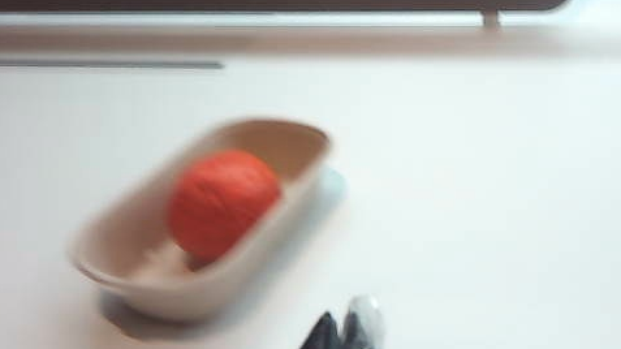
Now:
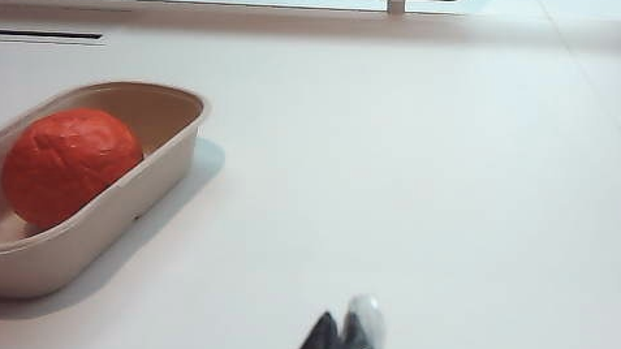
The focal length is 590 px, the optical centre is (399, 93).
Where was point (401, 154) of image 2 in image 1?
[512, 179]
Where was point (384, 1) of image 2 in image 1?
[478, 14]
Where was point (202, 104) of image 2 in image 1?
[327, 138]
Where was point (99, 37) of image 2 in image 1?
[220, 65]
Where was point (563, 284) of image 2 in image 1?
out of view
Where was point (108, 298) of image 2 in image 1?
[264, 325]
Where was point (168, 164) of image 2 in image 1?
[303, 199]
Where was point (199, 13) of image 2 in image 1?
[305, 36]
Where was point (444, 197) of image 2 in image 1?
[559, 225]
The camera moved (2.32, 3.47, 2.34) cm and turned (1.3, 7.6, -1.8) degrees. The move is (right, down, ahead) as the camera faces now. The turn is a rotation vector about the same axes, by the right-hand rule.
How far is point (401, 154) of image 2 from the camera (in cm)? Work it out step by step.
Same point in image 1: (512, 179)
Lens distortion: small
Without the rotation = (512, 179) rotated by (-1.3, -7.6, 1.8) degrees = (430, 193)
Parallax in y = 193 − 154 = 39 px
Pixels from centre = 193 − 93 = 100 px
Depth = (focal length × move down − pixels from centre × move ahead) / parallax = (590 × 3.47 − 100 × 2.34) / 39 = (2047.3 − 234) / 39 = 1813.3 / 39 = 46.5 cm
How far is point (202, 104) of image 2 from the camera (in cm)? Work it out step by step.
Same point in image 1: (327, 138)
Lens distortion: small
Without the rotation = (327, 138) rotated by (-1.3, -7.6, 1.8) degrees = (244, 149)
Parallax in y = 149 − 104 = 45 px
Pixels from centre = 149 − 93 = 56 px
Depth = (focal length × move down − pixels from centre × move ahead) / parallax = (590 × 3.47 − 56 × 2.34) / 45 = (2047.3 − 131.04) / 45 = 1916.26 / 45 = 42.6 cm
